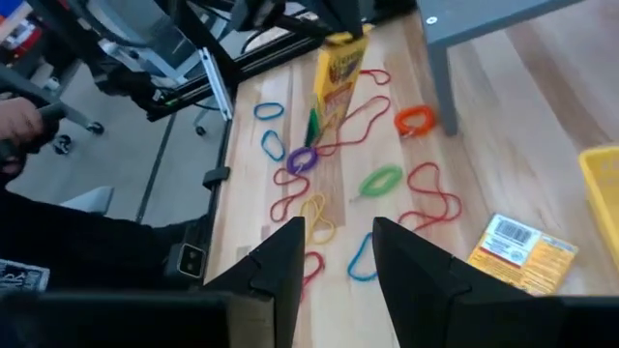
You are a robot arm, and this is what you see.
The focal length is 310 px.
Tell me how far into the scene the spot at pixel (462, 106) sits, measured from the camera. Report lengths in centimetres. Estimated at 42.0 centimetres.
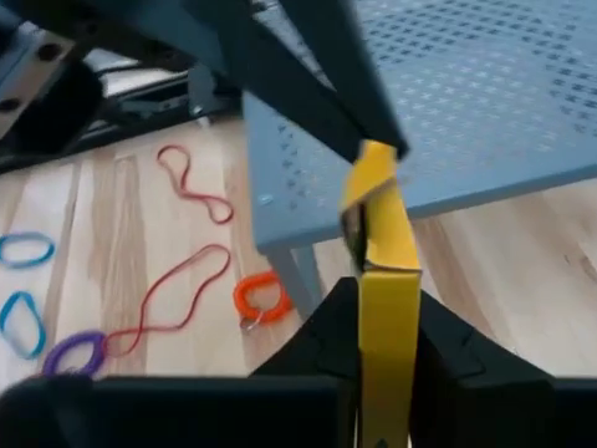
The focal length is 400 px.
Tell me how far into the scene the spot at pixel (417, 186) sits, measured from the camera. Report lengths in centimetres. Estimated at 21.7 centimetres.
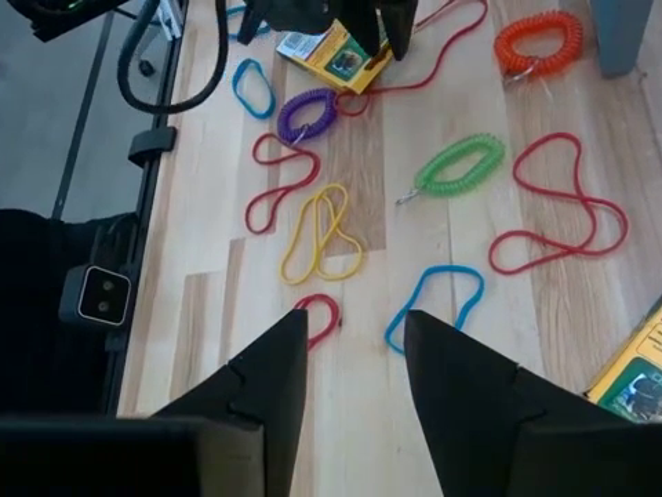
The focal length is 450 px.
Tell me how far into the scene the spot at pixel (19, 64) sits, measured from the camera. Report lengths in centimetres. Estimated at 260.4 centimetres.
